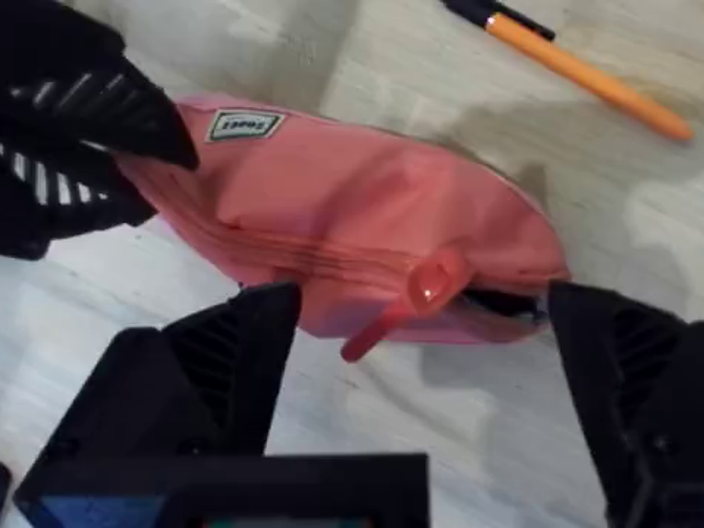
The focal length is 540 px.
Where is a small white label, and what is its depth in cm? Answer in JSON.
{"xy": [239, 123], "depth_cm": 25.0}
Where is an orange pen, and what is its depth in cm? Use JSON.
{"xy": [519, 31], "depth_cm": 25.8}
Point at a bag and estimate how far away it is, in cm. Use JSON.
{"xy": [333, 206], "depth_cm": 23.6}
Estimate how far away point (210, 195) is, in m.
0.23
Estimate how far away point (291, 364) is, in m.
0.32
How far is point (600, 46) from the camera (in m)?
0.26
